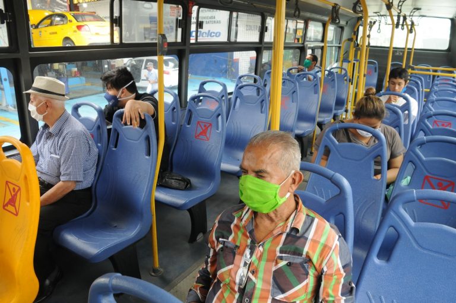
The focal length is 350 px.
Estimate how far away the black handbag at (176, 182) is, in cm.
295.1
